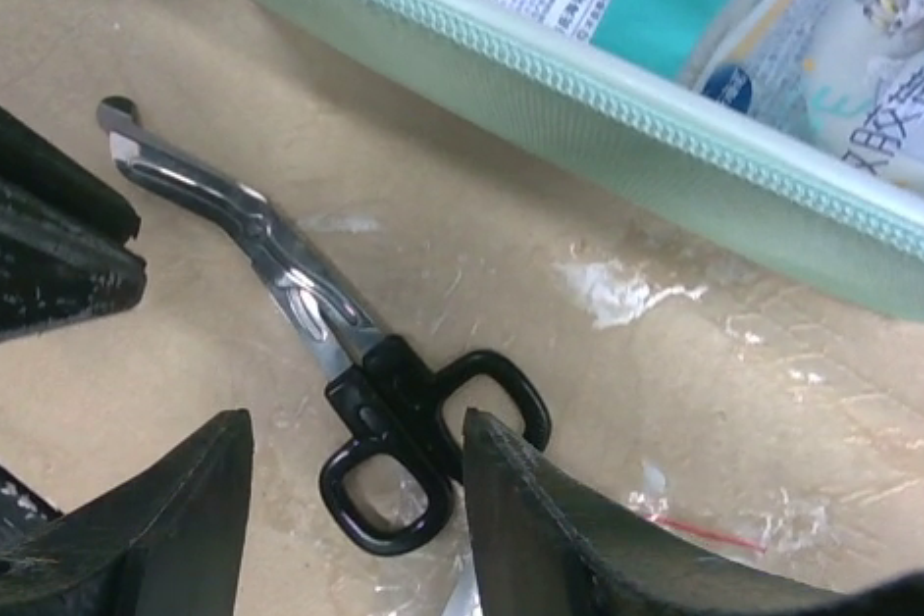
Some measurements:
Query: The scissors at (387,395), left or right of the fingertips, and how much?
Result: right by 0.8 centimeters
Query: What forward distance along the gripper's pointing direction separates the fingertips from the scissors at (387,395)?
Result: ~3.3 centimeters
